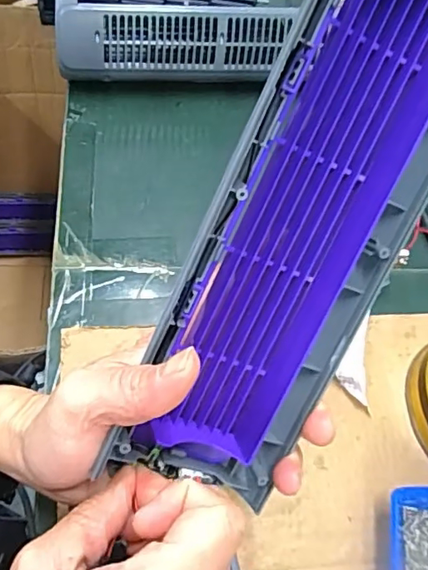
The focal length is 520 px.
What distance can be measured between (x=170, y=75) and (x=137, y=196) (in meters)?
0.131

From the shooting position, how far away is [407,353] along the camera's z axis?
0.427 m

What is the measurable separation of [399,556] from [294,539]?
0.062 metres

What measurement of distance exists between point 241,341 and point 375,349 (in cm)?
20.7

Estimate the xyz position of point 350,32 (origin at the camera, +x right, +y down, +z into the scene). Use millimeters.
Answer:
(53, -102, 206)

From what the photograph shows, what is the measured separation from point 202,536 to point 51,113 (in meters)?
0.945

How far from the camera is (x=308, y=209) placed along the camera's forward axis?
230 mm

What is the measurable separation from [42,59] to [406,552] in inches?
34.29

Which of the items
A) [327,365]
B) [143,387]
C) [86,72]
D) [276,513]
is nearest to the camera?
[143,387]

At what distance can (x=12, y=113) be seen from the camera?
0.948m

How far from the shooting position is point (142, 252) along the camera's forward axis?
42.6cm

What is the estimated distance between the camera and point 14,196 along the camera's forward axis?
3.701 ft

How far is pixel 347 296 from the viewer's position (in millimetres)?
240

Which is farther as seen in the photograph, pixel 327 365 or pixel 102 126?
pixel 102 126

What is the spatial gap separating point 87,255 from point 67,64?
0.617 feet

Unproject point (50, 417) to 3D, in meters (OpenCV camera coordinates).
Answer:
(-0.067, 0.052, 0.211)

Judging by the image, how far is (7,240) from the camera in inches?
43.01

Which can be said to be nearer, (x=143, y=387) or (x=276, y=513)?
(x=143, y=387)

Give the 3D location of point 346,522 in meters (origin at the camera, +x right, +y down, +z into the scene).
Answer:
(0.082, 0.150, 0.367)

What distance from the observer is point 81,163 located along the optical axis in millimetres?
453

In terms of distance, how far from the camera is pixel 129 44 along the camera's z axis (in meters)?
0.461

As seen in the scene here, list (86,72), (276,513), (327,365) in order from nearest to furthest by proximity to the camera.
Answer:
(327,365) < (276,513) < (86,72)
